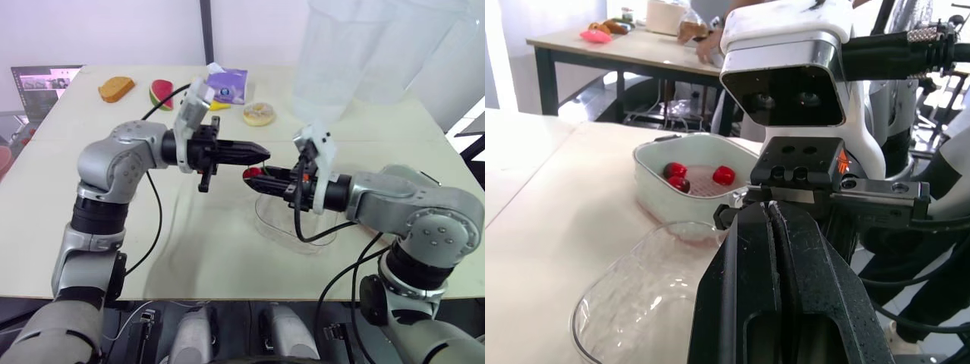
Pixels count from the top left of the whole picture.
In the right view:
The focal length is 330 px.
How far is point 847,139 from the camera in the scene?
0.495 ft

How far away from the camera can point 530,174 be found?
468 mm

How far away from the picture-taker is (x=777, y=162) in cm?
14.1

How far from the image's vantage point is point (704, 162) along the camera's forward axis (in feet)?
1.68

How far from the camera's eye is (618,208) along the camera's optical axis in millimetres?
422

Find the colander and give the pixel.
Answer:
(703, 180)

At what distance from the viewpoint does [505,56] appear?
3.489ft

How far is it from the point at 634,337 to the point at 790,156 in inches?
8.72

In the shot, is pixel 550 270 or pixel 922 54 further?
pixel 550 270

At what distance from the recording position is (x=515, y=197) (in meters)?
0.42

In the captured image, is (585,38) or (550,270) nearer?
(550,270)

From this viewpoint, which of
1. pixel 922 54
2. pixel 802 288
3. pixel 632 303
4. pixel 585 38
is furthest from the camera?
pixel 585 38

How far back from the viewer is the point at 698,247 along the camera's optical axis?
1.238ft

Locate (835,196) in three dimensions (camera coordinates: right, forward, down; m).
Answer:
(0.044, 0.131, 0.006)

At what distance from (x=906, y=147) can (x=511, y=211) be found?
16.82 inches

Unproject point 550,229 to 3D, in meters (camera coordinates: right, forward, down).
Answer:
(-0.202, 0.376, 0.054)

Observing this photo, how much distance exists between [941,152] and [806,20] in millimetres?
248

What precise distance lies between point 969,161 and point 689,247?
0.28m

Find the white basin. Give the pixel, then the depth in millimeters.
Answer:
[654,202], 383 millimeters
